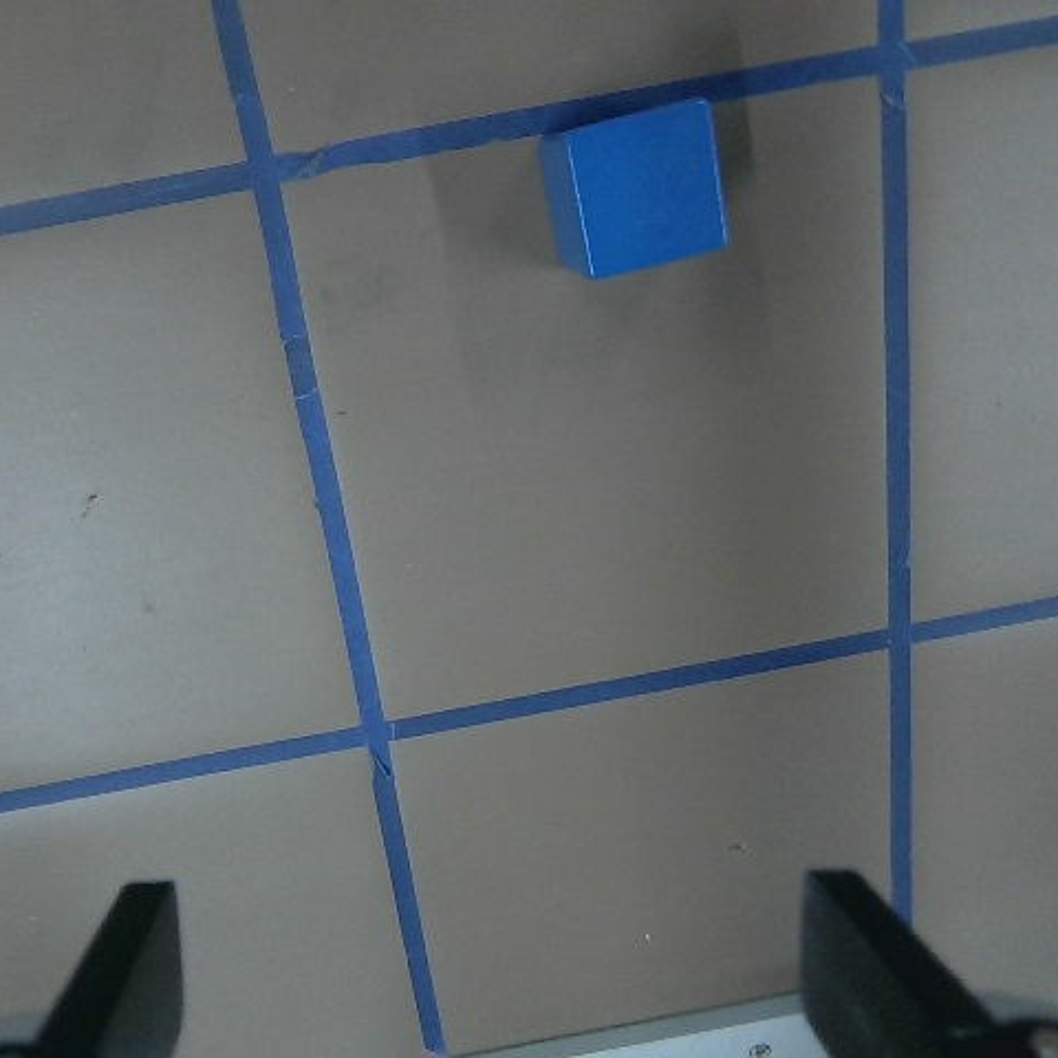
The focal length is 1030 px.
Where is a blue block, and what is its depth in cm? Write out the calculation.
Position in the image: (631, 181)
Edge pixels: (619, 118), (656, 263)
Span in pixels = √((656 − 619)² + (263 − 118)²) = 150 px
Real span ≈ 4.9 cm
Distance from the camera = focal length × real span ÷ span in pixels = 1030 × 4.9 ÷ 150 = 33.6 cm
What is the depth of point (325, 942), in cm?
49.3
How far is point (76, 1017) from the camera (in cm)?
11.1
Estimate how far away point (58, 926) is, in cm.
48.0
